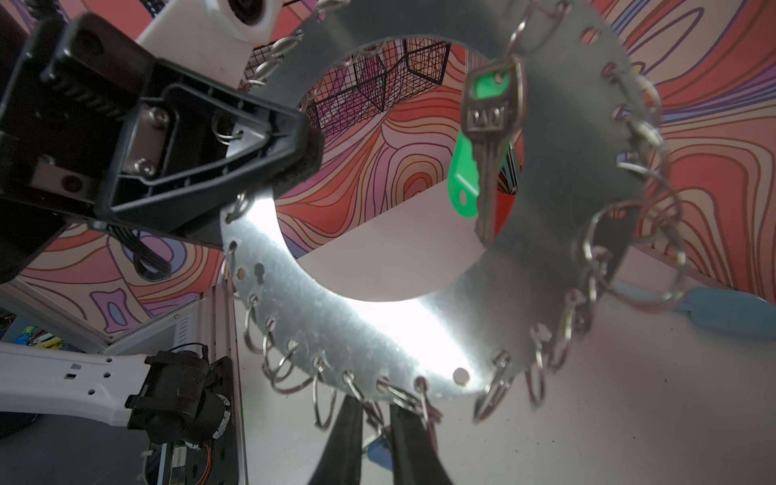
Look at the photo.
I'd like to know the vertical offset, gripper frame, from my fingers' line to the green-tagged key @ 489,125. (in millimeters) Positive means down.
-80

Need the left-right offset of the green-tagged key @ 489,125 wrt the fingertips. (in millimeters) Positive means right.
+37

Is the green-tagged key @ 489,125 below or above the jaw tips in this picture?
above

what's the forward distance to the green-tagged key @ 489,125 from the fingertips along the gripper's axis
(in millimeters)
27

